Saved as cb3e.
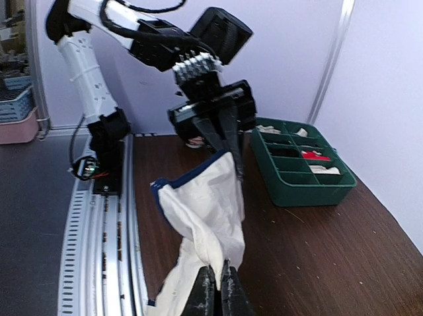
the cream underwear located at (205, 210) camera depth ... 14.2 cm
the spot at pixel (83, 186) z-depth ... 45.6 cm
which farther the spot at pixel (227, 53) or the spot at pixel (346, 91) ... The spot at pixel (346, 91)
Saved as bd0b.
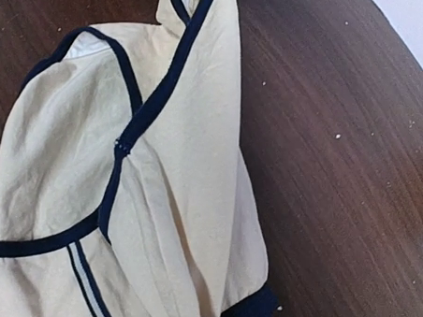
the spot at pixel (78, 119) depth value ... 16.8 cm
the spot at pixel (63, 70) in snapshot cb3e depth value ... 53.2 cm
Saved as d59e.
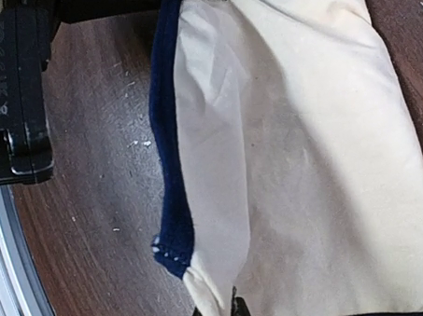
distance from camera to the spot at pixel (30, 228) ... 19.6 cm
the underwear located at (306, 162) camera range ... 13.3 cm
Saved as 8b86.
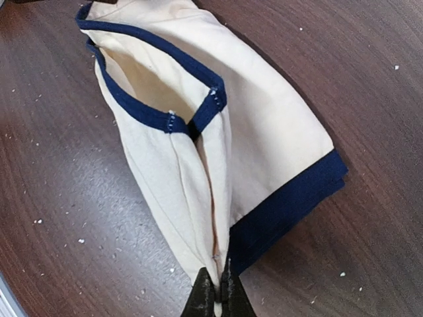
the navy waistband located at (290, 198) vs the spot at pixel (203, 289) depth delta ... 4.7 cm
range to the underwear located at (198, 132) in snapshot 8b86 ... 9.7 cm
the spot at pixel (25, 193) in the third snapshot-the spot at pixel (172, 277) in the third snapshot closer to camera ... The spot at pixel (172, 277) in the third snapshot
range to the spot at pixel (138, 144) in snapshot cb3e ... 62.1 cm
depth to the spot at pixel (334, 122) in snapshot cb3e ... 78.2 cm
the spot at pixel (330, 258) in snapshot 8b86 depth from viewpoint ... 11.6 cm
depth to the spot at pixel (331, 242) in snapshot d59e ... 12.8 cm
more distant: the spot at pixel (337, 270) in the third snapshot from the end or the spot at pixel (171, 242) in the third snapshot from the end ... The spot at pixel (337, 270) in the third snapshot from the end
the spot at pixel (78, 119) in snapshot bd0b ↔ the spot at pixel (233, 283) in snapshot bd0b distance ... 12.7 cm
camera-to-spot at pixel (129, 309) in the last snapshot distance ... 12.8 cm
